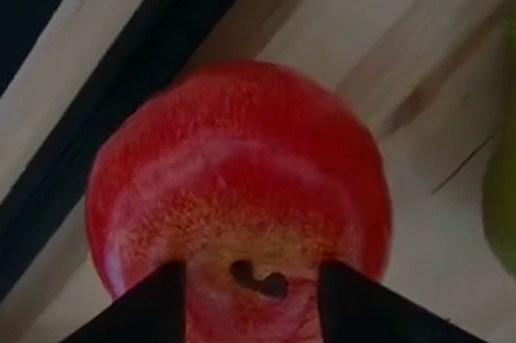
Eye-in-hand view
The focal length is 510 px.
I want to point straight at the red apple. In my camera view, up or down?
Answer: Up.
